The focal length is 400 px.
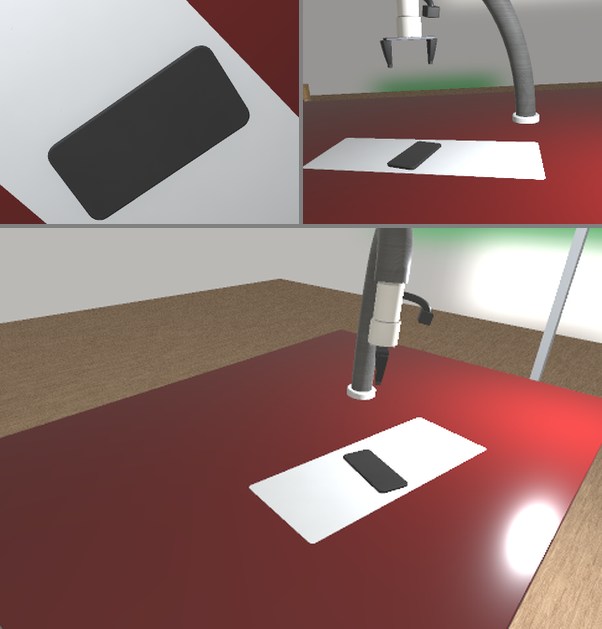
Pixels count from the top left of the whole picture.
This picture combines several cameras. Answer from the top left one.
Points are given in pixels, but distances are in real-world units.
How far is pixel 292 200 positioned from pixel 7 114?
0.257 m

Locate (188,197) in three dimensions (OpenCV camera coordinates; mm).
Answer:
(34, 75, 352)

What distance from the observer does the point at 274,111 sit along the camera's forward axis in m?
0.351

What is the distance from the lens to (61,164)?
32.8 cm

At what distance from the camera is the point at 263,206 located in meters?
0.360

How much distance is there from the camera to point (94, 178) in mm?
332

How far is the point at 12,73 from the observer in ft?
1.062

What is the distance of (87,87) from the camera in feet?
1.088

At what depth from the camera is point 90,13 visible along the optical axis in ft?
1.068

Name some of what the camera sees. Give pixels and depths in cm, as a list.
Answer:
- phone [149, 133]: 33.3 cm

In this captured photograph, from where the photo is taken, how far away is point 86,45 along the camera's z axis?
32.8 centimetres

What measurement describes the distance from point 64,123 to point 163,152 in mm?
86

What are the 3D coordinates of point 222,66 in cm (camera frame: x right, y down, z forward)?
(6.0, -3.7, 34.2)
